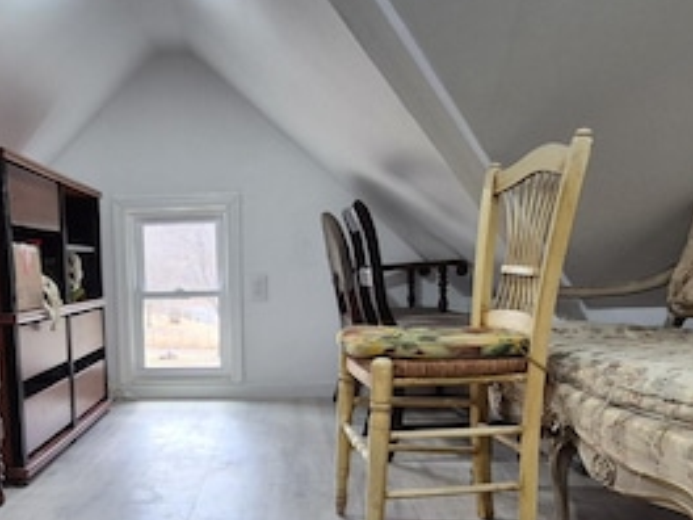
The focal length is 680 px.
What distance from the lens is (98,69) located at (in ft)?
11.5

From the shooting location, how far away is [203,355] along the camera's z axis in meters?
4.05

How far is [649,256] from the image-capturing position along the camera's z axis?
116 inches

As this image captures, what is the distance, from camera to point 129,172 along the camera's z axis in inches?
157

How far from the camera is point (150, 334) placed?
3.99 metres

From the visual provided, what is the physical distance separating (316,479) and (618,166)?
1.41 meters

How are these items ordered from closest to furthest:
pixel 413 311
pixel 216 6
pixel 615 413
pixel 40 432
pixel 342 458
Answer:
pixel 615 413
pixel 342 458
pixel 40 432
pixel 216 6
pixel 413 311

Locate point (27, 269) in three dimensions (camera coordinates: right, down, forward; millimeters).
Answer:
(-1150, 32, 2327)

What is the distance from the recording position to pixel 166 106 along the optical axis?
159 inches

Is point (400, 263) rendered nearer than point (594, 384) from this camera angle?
No

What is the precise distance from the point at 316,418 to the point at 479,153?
4.98ft

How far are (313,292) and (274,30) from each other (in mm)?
1727

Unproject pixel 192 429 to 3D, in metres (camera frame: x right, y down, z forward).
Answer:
(-0.73, 0.80, 3.05)

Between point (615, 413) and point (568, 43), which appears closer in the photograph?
point (615, 413)

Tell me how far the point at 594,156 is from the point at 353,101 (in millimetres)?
837

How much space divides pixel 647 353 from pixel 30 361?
1.90 m

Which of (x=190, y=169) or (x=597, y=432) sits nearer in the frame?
(x=597, y=432)

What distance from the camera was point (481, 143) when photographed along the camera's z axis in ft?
7.90

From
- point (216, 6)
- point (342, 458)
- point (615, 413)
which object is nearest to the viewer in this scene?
point (615, 413)

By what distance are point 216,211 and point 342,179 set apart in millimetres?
734

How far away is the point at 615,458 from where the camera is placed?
134 cm

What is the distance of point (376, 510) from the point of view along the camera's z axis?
4.96 ft

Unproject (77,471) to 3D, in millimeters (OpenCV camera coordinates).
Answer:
(-992, 770, 2280)
